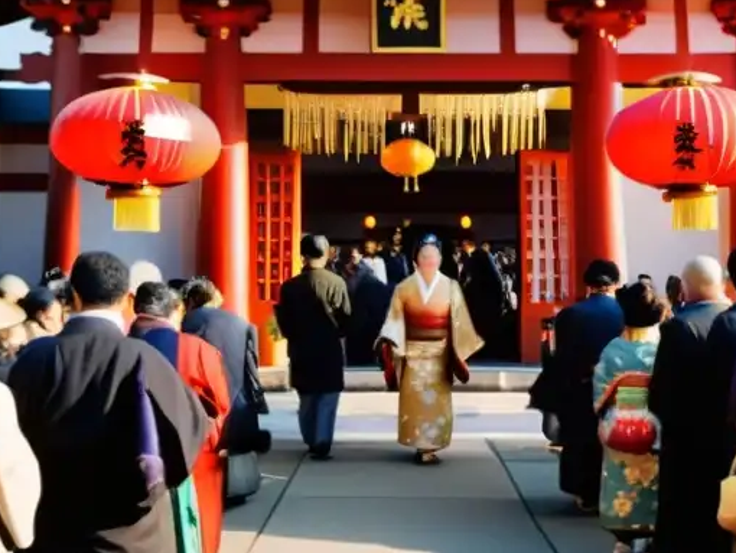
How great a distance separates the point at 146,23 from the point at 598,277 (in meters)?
5.61

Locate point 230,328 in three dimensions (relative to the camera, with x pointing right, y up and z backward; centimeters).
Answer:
(-90, -34, -638)

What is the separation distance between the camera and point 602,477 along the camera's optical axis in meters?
5.32

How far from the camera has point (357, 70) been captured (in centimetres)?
949

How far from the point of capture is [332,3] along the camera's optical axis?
9637mm

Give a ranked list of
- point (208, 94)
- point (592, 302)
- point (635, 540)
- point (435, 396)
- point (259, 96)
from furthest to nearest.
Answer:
point (259, 96) > point (208, 94) > point (435, 396) > point (592, 302) > point (635, 540)

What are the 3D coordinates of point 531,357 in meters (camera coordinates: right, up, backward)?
(1.87, -0.92, -10.81)

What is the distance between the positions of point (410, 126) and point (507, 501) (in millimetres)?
5825

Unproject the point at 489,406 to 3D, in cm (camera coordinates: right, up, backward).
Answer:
(129, -137, -1002)

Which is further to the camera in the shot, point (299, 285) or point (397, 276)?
point (397, 276)

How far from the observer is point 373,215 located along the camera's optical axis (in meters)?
17.2

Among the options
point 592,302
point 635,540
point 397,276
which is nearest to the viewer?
point 635,540

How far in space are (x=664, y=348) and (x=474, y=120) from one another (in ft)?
19.9

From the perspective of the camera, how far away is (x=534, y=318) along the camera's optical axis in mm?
10722

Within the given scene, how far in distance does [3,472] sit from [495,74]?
7.43m

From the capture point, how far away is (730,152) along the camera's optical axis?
6628 mm

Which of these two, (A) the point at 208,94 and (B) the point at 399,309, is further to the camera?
(A) the point at 208,94

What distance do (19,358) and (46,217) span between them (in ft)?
20.9

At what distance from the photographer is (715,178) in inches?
268

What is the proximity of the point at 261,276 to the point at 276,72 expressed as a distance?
2516mm

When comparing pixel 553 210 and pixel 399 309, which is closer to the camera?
pixel 399 309

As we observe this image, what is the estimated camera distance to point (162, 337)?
472 centimetres

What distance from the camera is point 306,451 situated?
27.6ft
